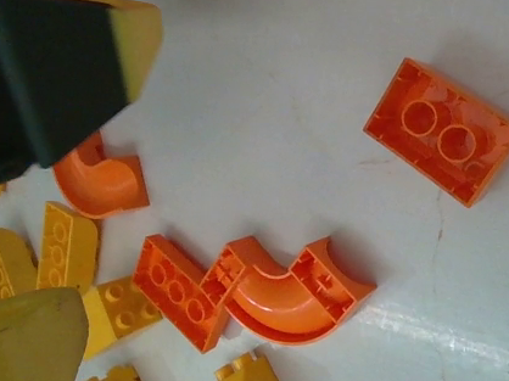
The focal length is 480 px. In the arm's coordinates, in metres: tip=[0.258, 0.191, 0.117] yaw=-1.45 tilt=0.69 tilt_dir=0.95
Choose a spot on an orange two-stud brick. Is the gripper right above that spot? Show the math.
Orange two-stud brick: at (446, 132)
Going straight down, the gripper lands at: (465, 225)
Error right in the image ~ -0.002 m
Error up in the image ~ 0.036 m
Image right, in the arm's axes = (cos(yaw), sin(yaw)) = (cos(-1.45), sin(-1.45)) = (0.121, -0.993)
Image up, in the arm's axes = (-sin(yaw), cos(yaw)) = (0.993, 0.121)
Move = error right * image right + error up * image up = -0.002 * (0.121, -0.993) + 0.036 * (0.993, 0.121) = (0.036, 0.006) m
New position = tip + move = (0.258, 0.191) + (0.036, 0.006) = (0.294, 0.197) m
Length of the move = sqrt(0.036**2 + 0.006**2) = 0.036 m
Lined up (within 0.02 m)? 0.036 >= 0.02, so no
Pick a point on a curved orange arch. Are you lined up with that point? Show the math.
Curved orange arch: at (287, 295)
Going straight down, the gripper lands at: (465, 225)
Error right in the image ~ -0.076 m
Error up in the image ~ -0.038 m
Image right, in the arm's axes = (cos(yaw), sin(yaw)) = (cos(-1.45), sin(-1.45)) = (0.121, -0.993)
Image up, in the arm's axes = (-sin(yaw), cos(yaw)) = (0.993, 0.121)
Move = error right * image right + error up * image up = -0.076 * (0.121, -0.993) + (-0.038) * (0.993, 0.121) = (-0.047, 0.071) m
New position = tip + move = (0.258, 0.191) + (-0.047, 0.071) = (0.211, 0.262) m
Length of the move = sqrt((-0.047)**2 + 0.071**2) = 0.085 m
Lined up (within 0.02 m)? 0.085 >= 0.02, so no
